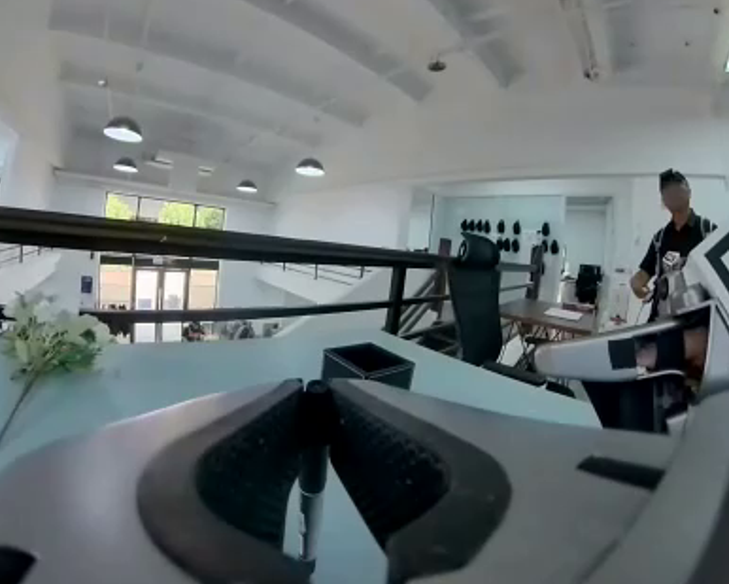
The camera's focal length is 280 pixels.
The spot at pixel [520, 303] is at a depth of two hundred twenty centimetres.
The depth of the spot at pixel [508, 2] is two hundred five centimetres.
The straight-line distance between the spot at pixel [508, 2] and the spot at pixel [535, 159] is two hundred eleven centimetres.
Depth-wise, the spot at pixel [180, 237] exceeds the spot at pixel [112, 416] by thirty-two centimetres.
